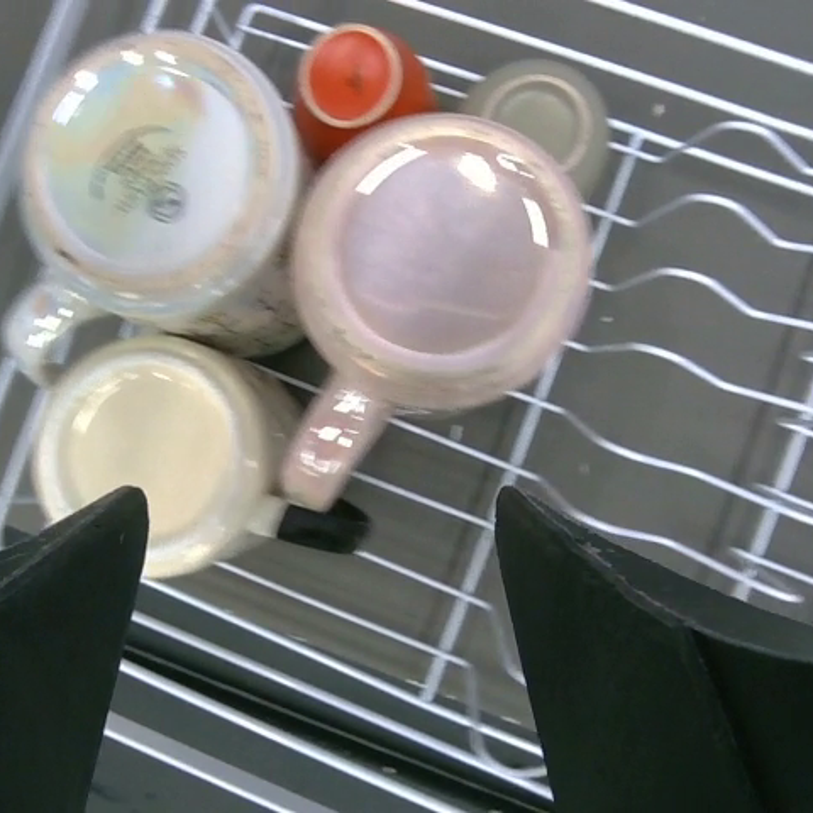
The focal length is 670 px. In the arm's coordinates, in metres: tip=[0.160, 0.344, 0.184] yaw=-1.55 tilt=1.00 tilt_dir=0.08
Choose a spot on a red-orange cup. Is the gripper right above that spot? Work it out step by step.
Red-orange cup: pixel (361, 77)
Spot straight below the gripper: (351, 499)
Gap right in the image: about 0.006 m
Gap up in the image: about 0.158 m
Image right, in the arm's axes = (cos(yaw), sin(yaw)) = (cos(-1.55), sin(-1.55)) = (0.021, -1.000)
Image up, in the arm's axes = (-sin(yaw), cos(yaw)) = (1.000, 0.021)
Move = gap right * image right + gap up * image up = 0.006 * (0.021, -1.000) + 0.158 * (1.000, 0.021) = (0.158, -0.003) m
New position = tip + move = (0.160, 0.344) + (0.158, -0.003) = (0.318, 0.341) m
Length of the move = sqrt(0.158^2 + (-0.003)^2) = 0.158 m
Lined up (within 0.02 m)? 0.158 >= 0.02, so no
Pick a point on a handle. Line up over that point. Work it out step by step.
Handle: pixel (346, 419)
Spot straight below the gripper: (351, 499)
Gap right in the image: about 0.003 m
Gap up in the image: about 0.025 m
Image right, in the arm's axes = (cos(yaw), sin(yaw)) = (cos(-1.55), sin(-1.55)) = (0.021, -1.000)
Image up, in the arm's axes = (-sin(yaw), cos(yaw)) = (1.000, 0.021)
Move = gap right * image right + gap up * image up = 0.003 * (0.021, -1.000) + 0.025 * (1.000, 0.021) = (0.025, -0.002) m
New position = tip + move = (0.160, 0.344) + (0.025, -0.002) = (0.185, 0.342) m
Length of the move = sqrt(0.025^2 + (-0.002)^2) = 0.025 m
Already lined up (within 0.02 m)? 0.025 >= 0.02, so no
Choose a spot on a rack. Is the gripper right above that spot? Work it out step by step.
Rack: pixel (712, 185)
Spot straight below the gripper: (351, 499)
Gap right in the image: about 0.170 m
Gap up in the image: about 0.149 m
Image right, in the arm's axes = (cos(yaw), sin(yaw)) = (cos(-1.55), sin(-1.55)) = (0.021, -1.000)
Image up, in the arm's axes = (-sin(yaw), cos(yaw)) = (1.000, 0.021)
Move = gap right * image right + gap up * image up = 0.170 * (0.021, -1.000) + 0.149 * (1.000, 0.021) = (0.153, -0.167) m
New position = tip + move = (0.160, 0.344) + (0.153, -0.167) = (0.313, 0.177) m
Length of the move = sqrt(0.153^2 + (-0.167)^2) = 0.226 m
Lined up (within 0.02 m)? 0.226 >= 0.02, so no
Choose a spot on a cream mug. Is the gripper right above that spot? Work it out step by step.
Cream mug: pixel (444, 254)
Spot straight below the gripper: (351, 499)
Gap right in the image: about 0.031 m
Gap up in the image: about 0.068 m
Image right, in the arm's axes = (cos(yaw), sin(yaw)) = (cos(-1.55), sin(-1.55)) = (0.021, -1.000)
Image up, in the arm's axes = (-sin(yaw), cos(yaw)) = (1.000, 0.021)
Move = gap right * image right + gap up * image up = 0.031 * (0.021, -1.000) + 0.068 * (1.000, 0.021) = (0.069, -0.030) m
New position = tip + move = (0.160, 0.344) + (0.069, -0.030) = (0.229, 0.314) m
Length of the move = sqrt(0.069^2 + (-0.030)^2) = 0.075 m
Lined up (within 0.02 m)? 0.075 >= 0.02, so no
